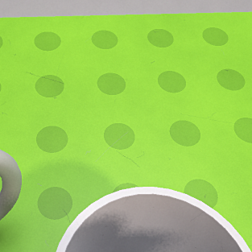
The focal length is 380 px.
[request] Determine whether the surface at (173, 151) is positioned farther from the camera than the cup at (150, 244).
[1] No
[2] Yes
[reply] [2] Yes
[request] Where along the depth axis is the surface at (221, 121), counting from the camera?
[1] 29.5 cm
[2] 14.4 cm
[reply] [1] 29.5 cm
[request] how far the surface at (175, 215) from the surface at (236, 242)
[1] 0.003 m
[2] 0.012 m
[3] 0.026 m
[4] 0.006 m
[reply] [3] 0.026 m
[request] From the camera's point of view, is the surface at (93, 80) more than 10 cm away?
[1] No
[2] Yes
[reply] [2] Yes
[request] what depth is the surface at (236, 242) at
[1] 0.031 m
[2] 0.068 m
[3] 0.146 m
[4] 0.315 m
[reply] [3] 0.146 m
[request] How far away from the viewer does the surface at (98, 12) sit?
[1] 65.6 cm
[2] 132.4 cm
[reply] [2] 132.4 cm
